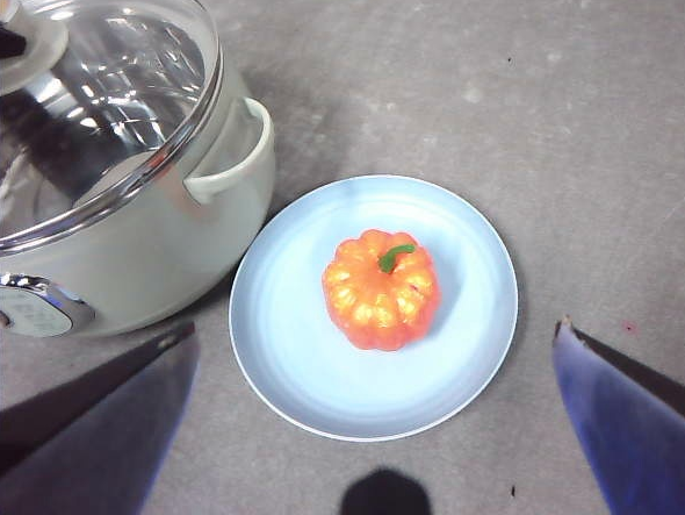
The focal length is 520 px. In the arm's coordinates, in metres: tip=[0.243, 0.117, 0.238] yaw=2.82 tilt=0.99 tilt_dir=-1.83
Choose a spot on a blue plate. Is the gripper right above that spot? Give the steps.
Blue plate: at (340, 392)
Where the gripper would land: (405, 492)
Gap right in the picture ≈ -0.042 m
Gap up in the picture ≈ 0.059 m
Picture right, in the arm's axes = (cos(yaw), sin(yaw)) = (cos(2.82), sin(2.82)) = (-0.949, 0.316)
Picture up, in the arm's axes = (-sin(yaw), cos(yaw)) = (-0.316, -0.949)
Move = gap right * picture right + gap up * picture up = -0.042 * (-0.949, 0.316) + 0.059 * (-0.316, -0.949) = (0.021, -0.069) m
Target = tip + move = (0.243, 0.117) + (0.021, -0.069) = (0.264, 0.048) m
Length of the move = sqrt(0.021^2 + (-0.069)^2) = 0.072 m
Lined up (within 0.02 m)? 0.072 >= 0.02, so no
